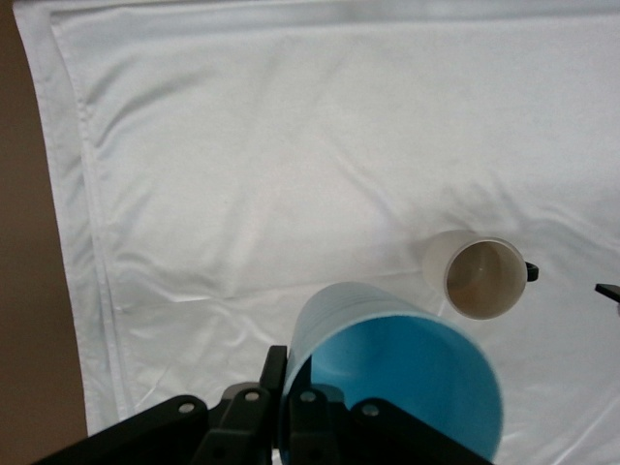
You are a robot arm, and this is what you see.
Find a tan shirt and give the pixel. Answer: I don't see any tan shirt in this image.
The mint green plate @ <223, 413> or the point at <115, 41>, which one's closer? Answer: I can't spot any mint green plate.
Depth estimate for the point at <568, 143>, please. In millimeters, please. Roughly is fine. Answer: 472 millimeters
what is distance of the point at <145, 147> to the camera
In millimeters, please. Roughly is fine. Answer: 451 millimeters
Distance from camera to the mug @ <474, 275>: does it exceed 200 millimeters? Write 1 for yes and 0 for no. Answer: 1
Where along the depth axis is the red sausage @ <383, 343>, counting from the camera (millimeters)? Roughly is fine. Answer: This image doesn't seem to have a red sausage in it.
